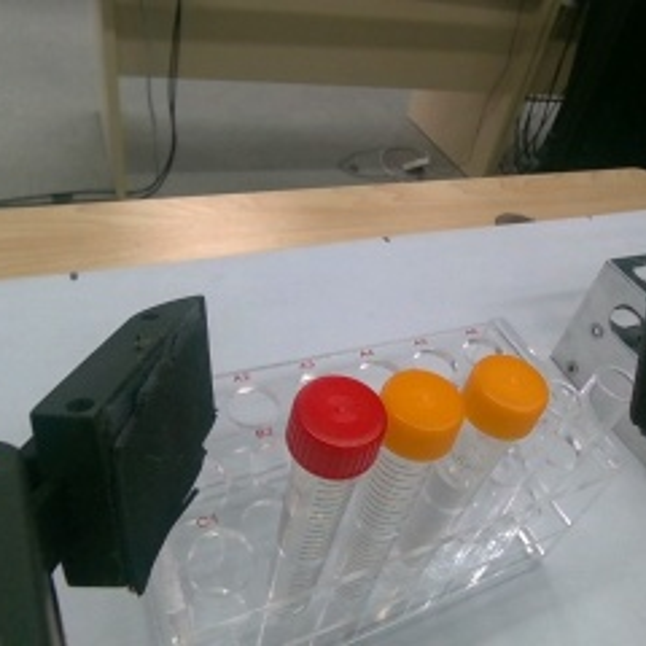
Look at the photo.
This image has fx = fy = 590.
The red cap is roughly 2 cm across.
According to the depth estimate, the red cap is 12 cm from the camera.
